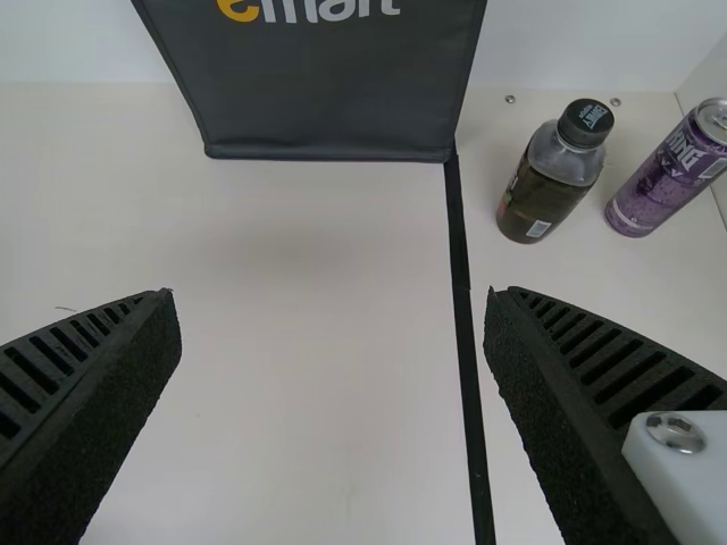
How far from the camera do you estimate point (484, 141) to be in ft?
1.84

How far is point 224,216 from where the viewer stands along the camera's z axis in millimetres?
507

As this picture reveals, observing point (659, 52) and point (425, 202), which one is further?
point (659, 52)

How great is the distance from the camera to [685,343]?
0.45 meters

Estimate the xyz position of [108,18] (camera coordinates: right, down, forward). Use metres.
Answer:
(-0.300, -0.297, 0.517)

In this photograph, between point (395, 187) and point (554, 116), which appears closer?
point (395, 187)

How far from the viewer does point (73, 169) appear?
53.2cm

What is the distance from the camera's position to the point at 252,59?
418 millimetres

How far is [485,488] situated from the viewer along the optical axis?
39.1 cm

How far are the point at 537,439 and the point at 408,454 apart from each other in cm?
34.6

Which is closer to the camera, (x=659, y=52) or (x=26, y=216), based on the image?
(x=26, y=216)

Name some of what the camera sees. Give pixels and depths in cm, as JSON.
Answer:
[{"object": "bottle", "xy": [551, 177], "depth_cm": 39.1}, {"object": "purple can", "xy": [671, 169], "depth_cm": 40.8}]

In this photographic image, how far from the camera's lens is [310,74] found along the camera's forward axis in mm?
433

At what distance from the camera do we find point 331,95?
0.46 metres

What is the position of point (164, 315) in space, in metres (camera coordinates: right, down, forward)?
(-0.047, 0.010, 0.105)

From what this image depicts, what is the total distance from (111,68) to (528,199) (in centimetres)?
54.6

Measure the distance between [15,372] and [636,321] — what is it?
518 millimetres

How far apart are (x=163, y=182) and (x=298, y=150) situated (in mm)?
164
